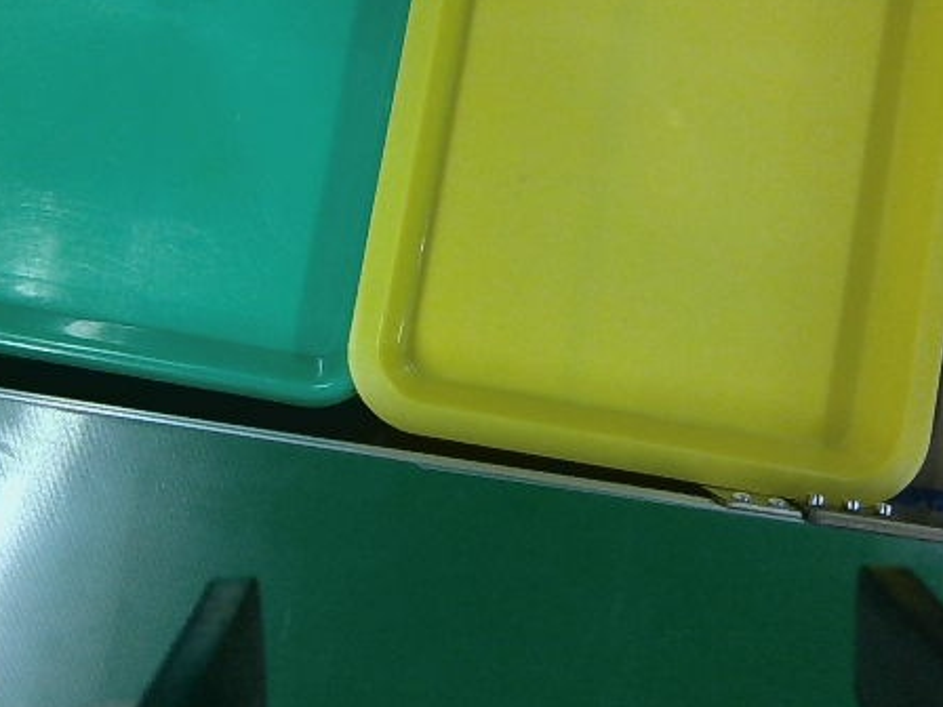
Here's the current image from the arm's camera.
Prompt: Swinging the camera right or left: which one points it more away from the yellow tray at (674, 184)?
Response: left

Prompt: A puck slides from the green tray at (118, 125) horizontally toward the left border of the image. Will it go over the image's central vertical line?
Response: no

